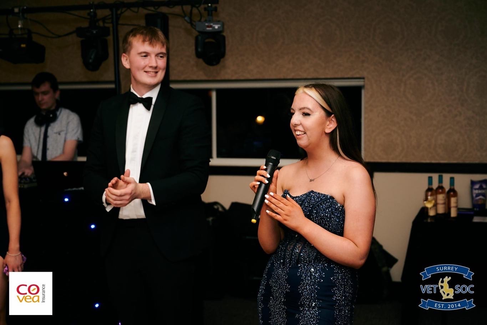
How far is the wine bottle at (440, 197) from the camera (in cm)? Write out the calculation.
Opposite edges: (440, 174), (441, 214)
Actual span ≈ 31.1 cm
Span in pixels = √((441 - 440)² + (214 - 174)²) = 40 px
Focal length ≈ 470 px
Distance from the camera = focal length × actual span / span in pixels = 470 × 31.1 / 40 = 365.4 cm
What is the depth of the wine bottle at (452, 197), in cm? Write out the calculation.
Opposite edges: (452, 176), (452, 218)
Actual span ≈ 31.1 cm
Span in pixels = 218 - 176 = 42 px
Distance from the camera = focal length × actual span / span in pixels = 470 × 31.1 / 42 = 348.0 cm
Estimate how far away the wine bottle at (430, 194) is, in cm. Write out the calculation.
Opposite edges: (429, 176), (429, 217)
Actual span ≈ 32.1 cm
Span in pixels = 217 - 176 = 41 px
Distance from the camera = focal length × actual span / span in pixels = 470 × 32.1 / 41 = 368.0 cm
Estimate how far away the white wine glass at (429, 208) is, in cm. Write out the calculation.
Opposite edges: (429, 192), (430, 220)
Actual span ≈ 21.8 cm
Span in pixels = √((430 - 429)² + (220 - 192)²) = 28 px
Distance from the camera = focal length × actual span / span in pixels = 470 × 21.8 / 28 = 365.9 cm
